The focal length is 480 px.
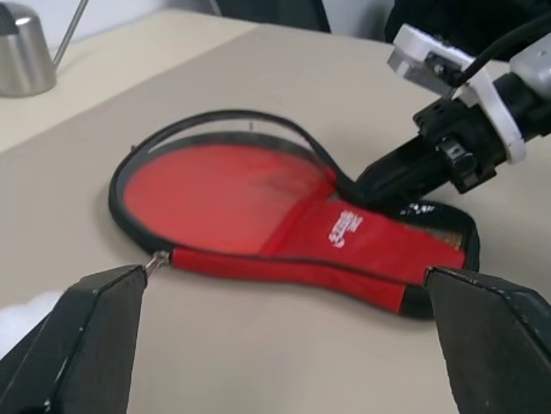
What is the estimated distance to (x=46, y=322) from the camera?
0.068 metres

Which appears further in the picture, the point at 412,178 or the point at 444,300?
the point at 412,178

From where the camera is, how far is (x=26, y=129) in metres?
0.489

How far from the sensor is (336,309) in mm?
283

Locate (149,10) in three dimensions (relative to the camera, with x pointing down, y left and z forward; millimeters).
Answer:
(-373, 241, 923)

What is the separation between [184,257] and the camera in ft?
0.988

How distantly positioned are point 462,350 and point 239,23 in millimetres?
833

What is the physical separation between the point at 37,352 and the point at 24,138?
472 mm

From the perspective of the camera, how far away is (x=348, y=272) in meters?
0.283

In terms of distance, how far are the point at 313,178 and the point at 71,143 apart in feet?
0.787

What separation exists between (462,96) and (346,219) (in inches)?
4.26

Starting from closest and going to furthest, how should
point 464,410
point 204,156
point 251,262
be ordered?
point 464,410
point 251,262
point 204,156

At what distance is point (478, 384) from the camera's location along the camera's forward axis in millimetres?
81

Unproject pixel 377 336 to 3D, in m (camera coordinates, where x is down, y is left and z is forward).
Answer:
(0.073, -0.057, 0.266)

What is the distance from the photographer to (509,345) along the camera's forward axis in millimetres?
73

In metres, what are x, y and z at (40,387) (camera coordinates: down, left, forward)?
(0.023, 0.030, 0.057)

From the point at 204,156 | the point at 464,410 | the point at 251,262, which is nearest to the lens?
the point at 464,410

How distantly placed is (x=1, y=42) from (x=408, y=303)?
1.798ft

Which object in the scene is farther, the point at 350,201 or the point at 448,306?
the point at 350,201

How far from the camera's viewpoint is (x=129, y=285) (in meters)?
0.090

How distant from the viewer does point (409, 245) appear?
1.017 ft

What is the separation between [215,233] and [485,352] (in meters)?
0.266
